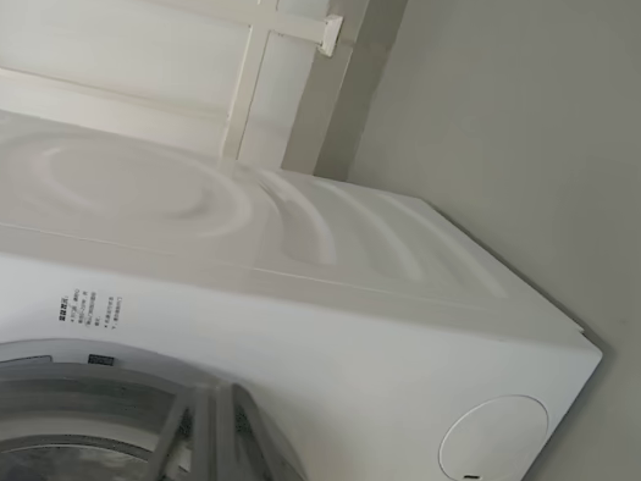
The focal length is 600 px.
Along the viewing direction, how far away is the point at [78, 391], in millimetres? About 369 mm.
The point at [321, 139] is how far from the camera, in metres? About 1.175 m.
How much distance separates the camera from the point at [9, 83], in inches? About 41.9 in.
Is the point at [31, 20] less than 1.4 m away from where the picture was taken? Yes.
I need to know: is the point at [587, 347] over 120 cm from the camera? No.
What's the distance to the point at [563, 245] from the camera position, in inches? About 26.0 in.
